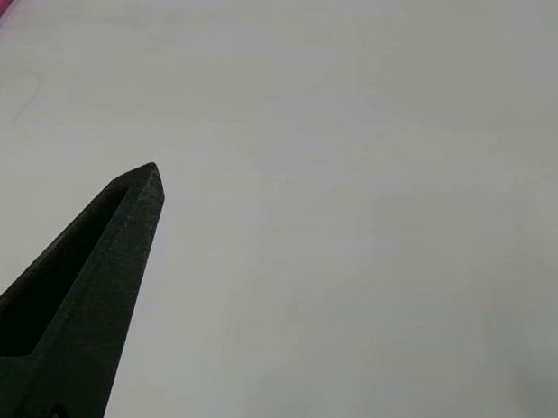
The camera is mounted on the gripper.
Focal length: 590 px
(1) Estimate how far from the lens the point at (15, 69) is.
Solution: ~44.7 centimeters
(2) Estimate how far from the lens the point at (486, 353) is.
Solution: ~24.1 centimeters
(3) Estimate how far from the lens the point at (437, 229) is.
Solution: ~29.7 centimeters
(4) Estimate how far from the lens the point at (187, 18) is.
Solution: ~49.0 centimeters
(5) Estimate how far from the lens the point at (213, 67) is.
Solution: ~43.1 centimeters
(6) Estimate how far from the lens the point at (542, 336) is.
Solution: ~24.4 centimeters
